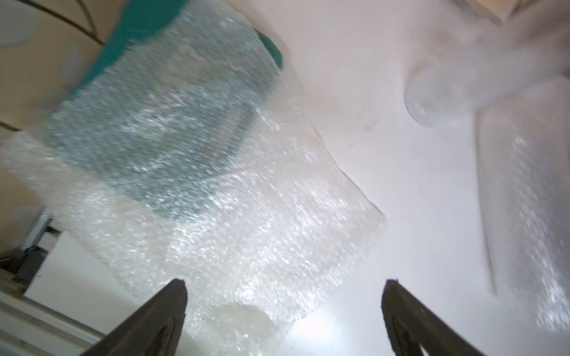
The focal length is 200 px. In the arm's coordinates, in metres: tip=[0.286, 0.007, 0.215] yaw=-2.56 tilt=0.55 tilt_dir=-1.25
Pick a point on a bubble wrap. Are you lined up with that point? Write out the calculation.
Bubble wrap: pixel (181, 166)
Where the gripper would land: (262, 222)
Error right in the picture ≈ -0.097 m
Error up in the picture ≈ 0.071 m
Picture right, in the arm's axes = (cos(yaw), sin(yaw)) = (cos(-2.56), sin(-2.56)) = (-0.836, -0.549)
Picture up, in the arm's axes = (-sin(yaw), cos(yaw)) = (0.549, -0.836)
Move = error right × picture right + error up × picture up = -0.097 × (-0.836, -0.549) + 0.071 × (0.549, -0.836) = (0.120, -0.006) m
Target = tip + move = (0.286, 0.007) + (0.120, -0.006) = (0.406, 0.001) m
Length of the move = √(0.120² + (-0.006)²) = 0.120 m
Lined up (within 0.02 m)? 0.120 ≥ 0.02, so no
